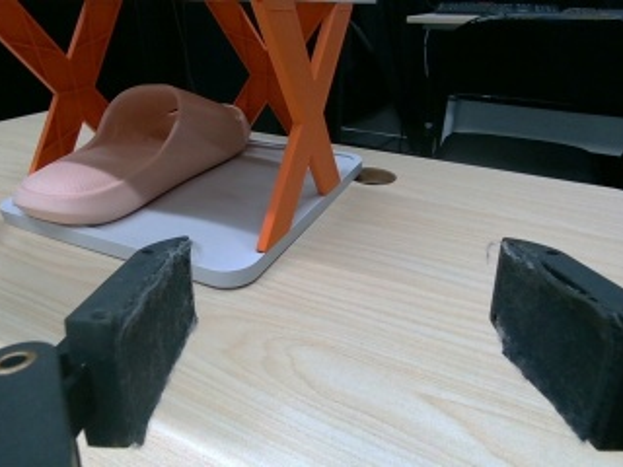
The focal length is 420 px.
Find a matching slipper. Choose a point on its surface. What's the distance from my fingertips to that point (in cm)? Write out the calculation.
Where the fingertips would meet: at (338, 265), depth ≈ 11.2 cm
Matching slipper: at (135, 137), depth ≈ 41.1 cm
Forward = object depth − fingertip depth = 41.1 − 11.2 = 29.9 cm
Right of the fingertips ≈ -17.4 cm
Down from the fingertips ≈ -10.4 cm
Straight-line distance = √(forward² + right² + down²) = √(29.9² + (-17.4)² + (-10.4)²) = 36.1 cm
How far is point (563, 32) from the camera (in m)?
0.765
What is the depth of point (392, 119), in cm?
237.2
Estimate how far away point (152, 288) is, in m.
0.076
